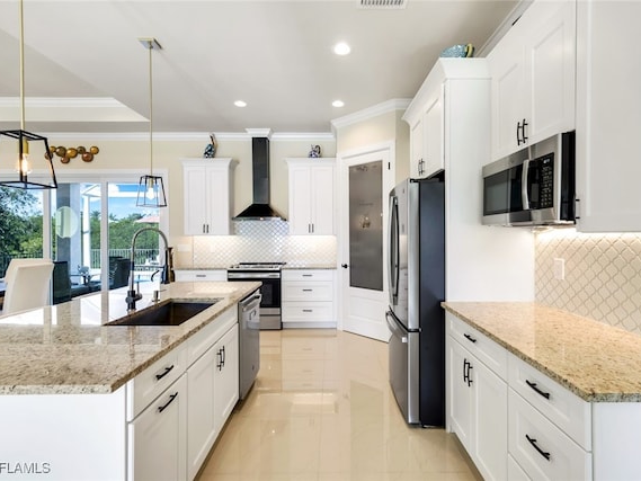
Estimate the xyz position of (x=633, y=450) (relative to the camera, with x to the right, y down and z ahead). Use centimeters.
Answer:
(95, 63, 101)

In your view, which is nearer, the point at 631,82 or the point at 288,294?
the point at 631,82

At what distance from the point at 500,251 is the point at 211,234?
164 inches

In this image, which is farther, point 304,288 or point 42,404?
point 304,288

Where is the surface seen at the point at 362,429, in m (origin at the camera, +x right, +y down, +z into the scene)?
(0.29, 1.33, 2.40)

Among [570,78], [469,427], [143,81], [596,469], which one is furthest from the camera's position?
[143,81]

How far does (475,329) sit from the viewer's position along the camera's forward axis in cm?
179

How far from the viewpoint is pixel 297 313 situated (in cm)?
498

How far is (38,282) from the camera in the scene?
11.5 ft

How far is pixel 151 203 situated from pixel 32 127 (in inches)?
74.2

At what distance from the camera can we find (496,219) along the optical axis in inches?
79.9

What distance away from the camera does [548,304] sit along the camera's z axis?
213 cm

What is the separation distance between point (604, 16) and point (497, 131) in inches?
35.6

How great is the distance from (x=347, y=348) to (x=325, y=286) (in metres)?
1.11

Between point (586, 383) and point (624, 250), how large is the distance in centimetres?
87

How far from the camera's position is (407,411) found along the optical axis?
7.82ft

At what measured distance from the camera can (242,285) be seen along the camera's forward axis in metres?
3.09

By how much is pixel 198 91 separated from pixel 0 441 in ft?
11.7

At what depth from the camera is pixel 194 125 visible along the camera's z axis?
508 centimetres

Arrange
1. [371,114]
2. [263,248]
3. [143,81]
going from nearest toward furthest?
1. [143,81]
2. [371,114]
3. [263,248]

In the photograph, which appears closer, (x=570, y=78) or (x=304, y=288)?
(x=570, y=78)

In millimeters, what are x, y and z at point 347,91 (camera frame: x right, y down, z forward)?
(301, -1638, 3787)

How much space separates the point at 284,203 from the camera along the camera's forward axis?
5512mm
